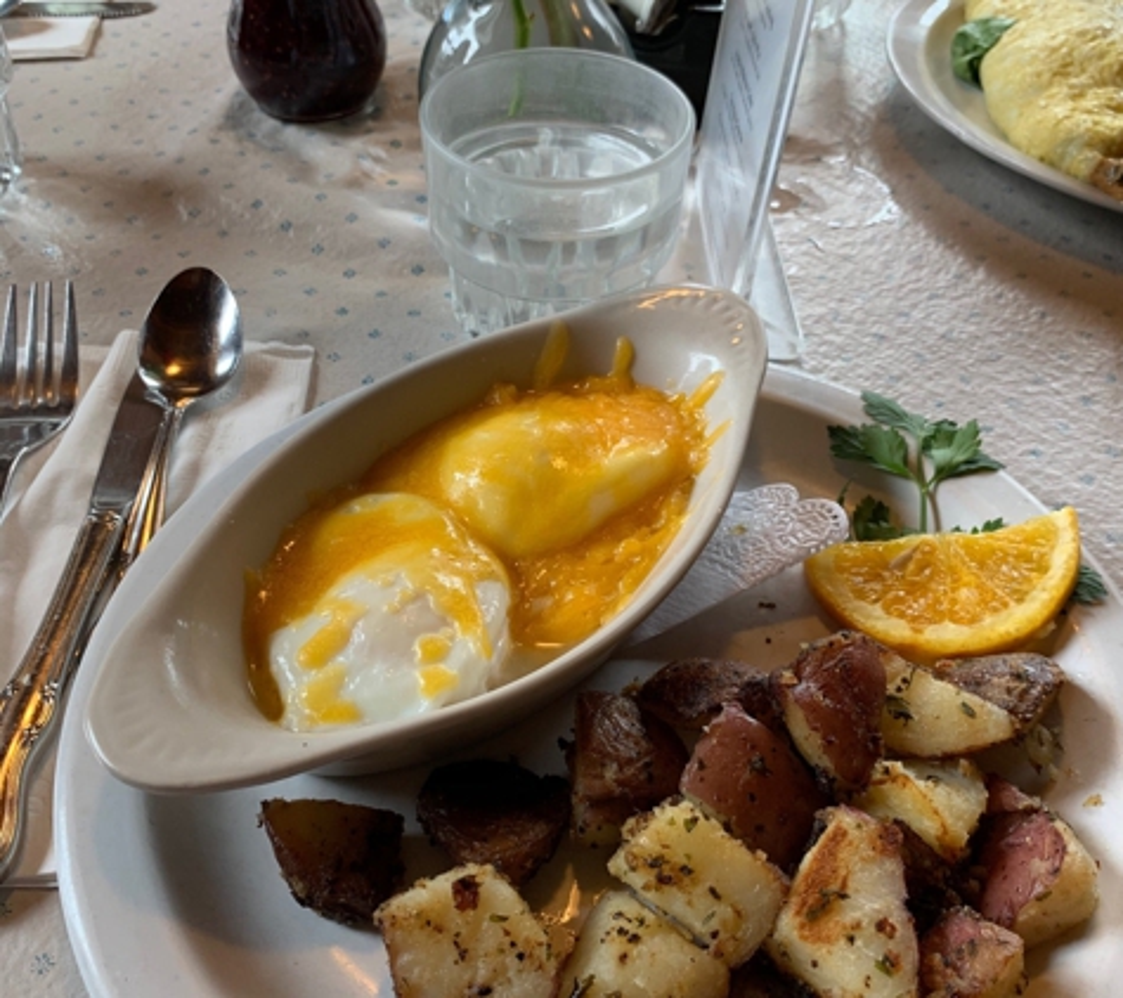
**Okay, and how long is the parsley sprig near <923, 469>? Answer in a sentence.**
From one end to the other, the parsley sprig near <923, 469> is roughly 9cm.

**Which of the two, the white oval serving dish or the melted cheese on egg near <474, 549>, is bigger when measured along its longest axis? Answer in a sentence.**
Out of the white oval serving dish and the melted cheese on egg near <474, 549>, the one that is bigger in person is the white oval serving dish.

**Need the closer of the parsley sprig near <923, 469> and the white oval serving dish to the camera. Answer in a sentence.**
Of the parsley sprig near <923, 469> and the white oval serving dish, the camera is closer to the white oval serving dish.

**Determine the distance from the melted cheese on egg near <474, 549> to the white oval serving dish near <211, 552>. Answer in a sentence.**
Measured in 3D, the distance from the melted cheese on egg near <474, 549> to the white oval serving dish near <211, 552> is 7cm.

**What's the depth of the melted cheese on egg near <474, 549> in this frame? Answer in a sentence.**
The distance between the lens and the melted cheese on egg near <474, 549> is 40cm.

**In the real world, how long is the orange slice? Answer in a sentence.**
The longest side of the orange slice is approximately 7cm.

